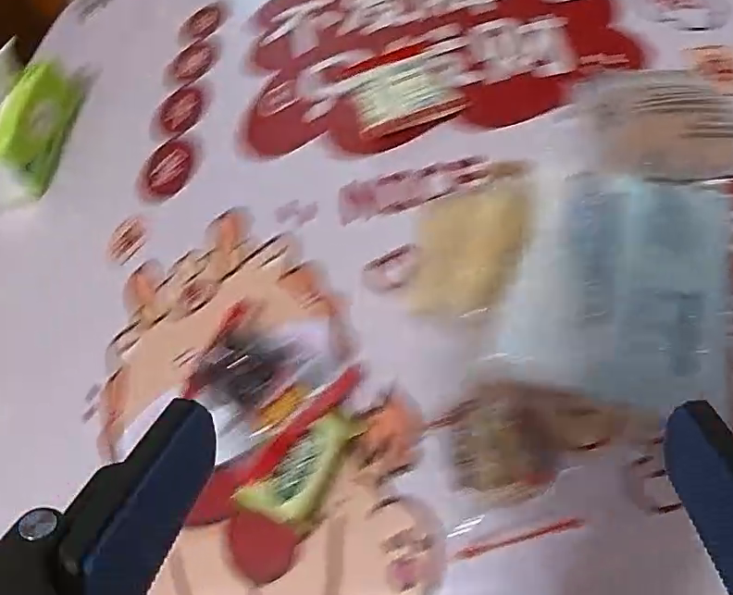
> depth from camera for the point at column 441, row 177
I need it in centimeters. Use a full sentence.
Looking through the camera, the point at column 441, row 177 is about 36.3 centimeters away.
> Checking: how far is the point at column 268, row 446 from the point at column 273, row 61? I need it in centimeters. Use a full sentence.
A string stretched from the point at column 268, row 446 to the point at column 273, row 61 would measure 33.3 centimeters.
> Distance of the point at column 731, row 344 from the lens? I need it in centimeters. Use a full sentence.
Looking through the camera, the point at column 731, row 344 is about 26.5 centimeters away.
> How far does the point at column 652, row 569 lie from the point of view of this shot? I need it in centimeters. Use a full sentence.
The point at column 652, row 569 is at a depth of 23.1 centimeters.
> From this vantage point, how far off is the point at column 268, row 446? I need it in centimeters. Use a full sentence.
The camera sees the point at column 268, row 446 at a depth of 29.4 centimeters.
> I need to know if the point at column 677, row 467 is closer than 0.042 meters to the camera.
no
